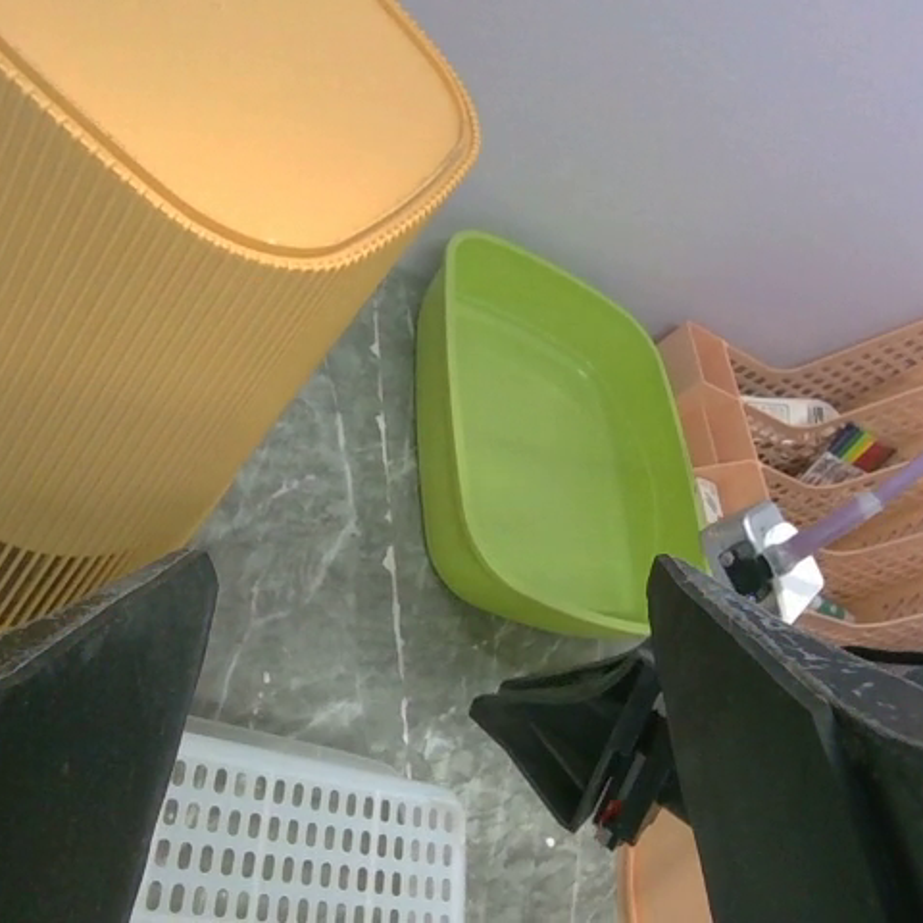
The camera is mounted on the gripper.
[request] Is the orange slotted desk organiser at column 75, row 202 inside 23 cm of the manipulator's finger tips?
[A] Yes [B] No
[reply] A
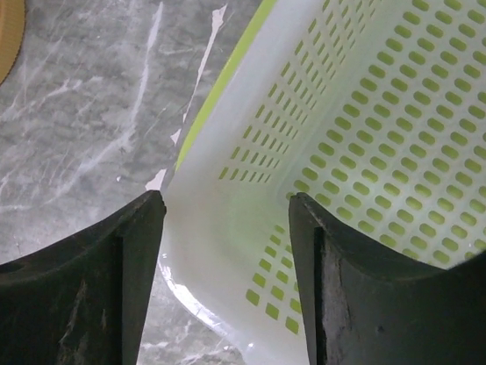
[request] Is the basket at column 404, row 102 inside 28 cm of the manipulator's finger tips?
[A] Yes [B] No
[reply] A
